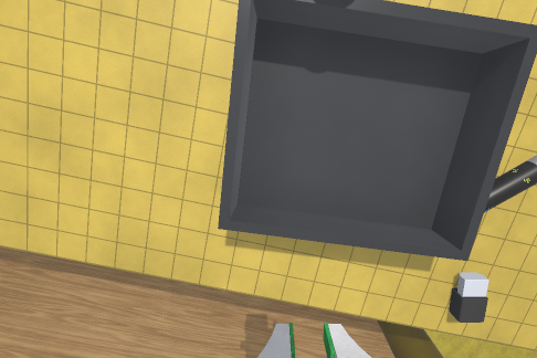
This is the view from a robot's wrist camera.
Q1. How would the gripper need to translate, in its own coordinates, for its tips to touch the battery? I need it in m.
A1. 0.173 m to the right; 0.046 m up; 0.110 m forward

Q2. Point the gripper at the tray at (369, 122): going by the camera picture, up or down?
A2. Up

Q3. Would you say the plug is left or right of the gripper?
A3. Right

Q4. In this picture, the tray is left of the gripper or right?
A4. Right

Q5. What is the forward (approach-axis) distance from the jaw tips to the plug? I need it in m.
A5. About 0.112 m

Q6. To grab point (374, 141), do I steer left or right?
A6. Right

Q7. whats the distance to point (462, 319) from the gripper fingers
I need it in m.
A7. About 0.200 m

